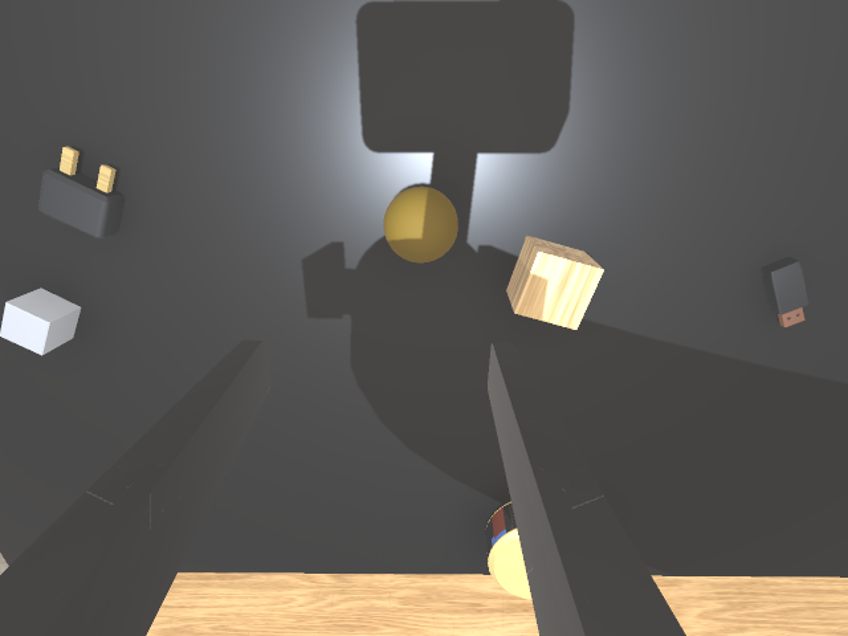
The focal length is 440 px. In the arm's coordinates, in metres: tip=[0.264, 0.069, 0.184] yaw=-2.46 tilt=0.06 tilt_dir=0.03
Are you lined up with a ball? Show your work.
Ball: pixel (420, 224)
Spot straight below the gripper: (410, 255)
Gap right in the picture: about 0.006 m
Gap up in the picture: about 0.018 m
Picture right, in the arm's axes = (cos(yaw), sin(yaw)) = (cos(-2.46), sin(-2.46)) = (-0.777, -0.630)
Picture up, in the arm's axes = (-sin(yaw), cos(yaw)) = (0.630, -0.777)
Move = gap right * picture right + gap up * picture up = 0.006 * (-0.777, -0.630) + 0.018 * (0.630, -0.777) = (0.007, -0.018) m
Goal = tip + move = (0.264, 0.069) + (0.007, -0.018) = (0.271, 0.051) m
Length of the move = sqrt(0.007^2 + (-0.018)^2) = 0.019 m
Lined up (within 0.02 m)? 0.019 < 0.02, so yes
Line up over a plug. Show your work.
Plug: pixel (81, 198)
Spot straight below the gripper: (410, 255)
Gap right in the picture: about -0.197 m
Gap up in the picture: about 0.024 m
Picture right, in the arm's axes = (cos(yaw), sin(yaw)) = (cos(-2.46), sin(-2.46)) = (-0.777, -0.630)
Picture up, in the arm's axes = (-sin(yaw), cos(yaw)) = (0.630, -0.777)
Move = gap right * picture right + gap up * picture up = -0.197 * (-0.777, -0.630) + 0.024 * (0.630, -0.777) = (0.168, 0.105) m
Goal = tip + move = (0.264, 0.069) + (0.168, 0.105) = (0.432, 0.174) m
Length of the move = sqrt(0.168^2 + 0.105^2) = 0.198 m
Lined up before the move (within 0.02 m)? 0.198 >= 0.02, so no
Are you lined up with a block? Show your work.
Block: pixel (40, 321)
Spot straight below the gripper: (410, 255)
Gap right in the picture: about -0.239 m
Gap up in the picture: about -0.053 m
Picture right, in the arm's axes = (cos(yaw), sin(yaw)) = (cos(-2.46), sin(-2.46)) = (-0.777, -0.630)
Picture up, in the arm's axes = (-sin(yaw), cos(yaw)) = (0.630, -0.777)
Move = gap right * picture right + gap up * picture up = -0.239 * (-0.777, -0.630) + (-0.053) * (0.630, -0.777) = (0.152, 0.192) m
Goal = tip + move = (0.264, 0.069) + (0.152, 0.192) = (0.416, 0.261) m
Length of the move = sqrt(0.152^2 + 0.192^2) = 0.245 m
Lined up (within 0.02 m)? 0.245 >= 0.02, so no
